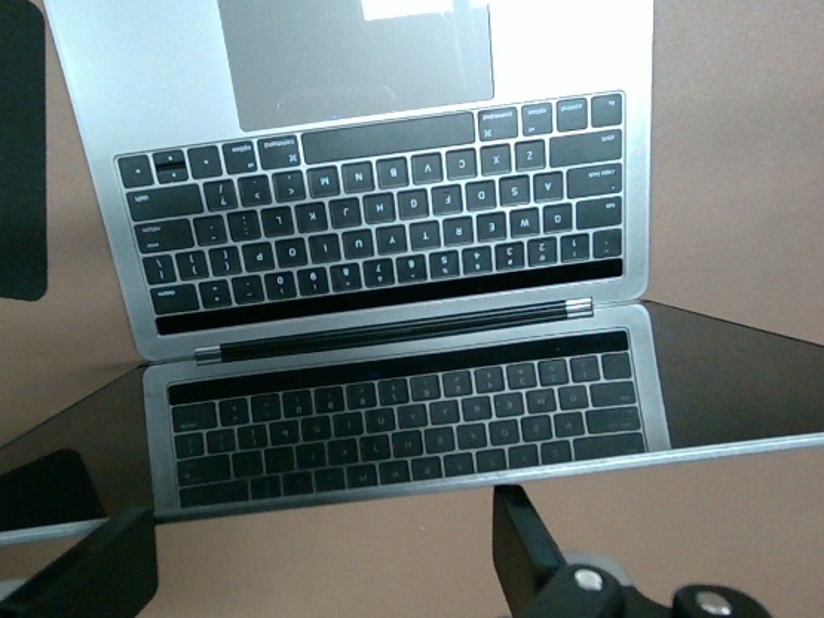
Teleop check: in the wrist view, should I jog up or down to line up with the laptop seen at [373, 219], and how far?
8.3 cm up.
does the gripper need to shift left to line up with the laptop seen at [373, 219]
No.
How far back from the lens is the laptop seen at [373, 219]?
32.0 cm.
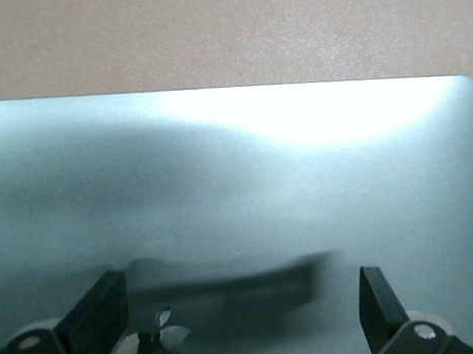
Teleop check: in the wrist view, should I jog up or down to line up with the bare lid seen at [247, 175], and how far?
4.0 cm up.
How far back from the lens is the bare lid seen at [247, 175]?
17.6 cm.
